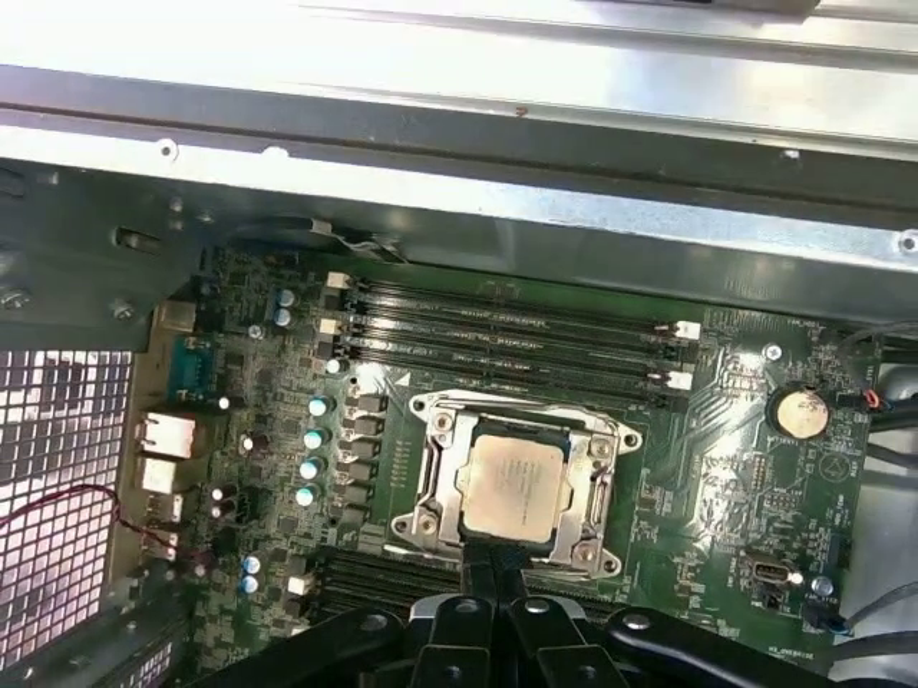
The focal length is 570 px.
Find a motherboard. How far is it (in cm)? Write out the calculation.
Location: (664, 447)
Edge pixels: (205, 461), (863, 447)
Size in the image = √((863 − 205)² + (461 − 447)²) = 658 px
True size ≈ 29.6 cm
Distance = focal length × true size ÷ size in the image = 570 × 29.6 ÷ 658 = 25.6 cm
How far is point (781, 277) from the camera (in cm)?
17.7
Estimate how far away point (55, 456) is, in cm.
20.4
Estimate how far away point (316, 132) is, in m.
0.11
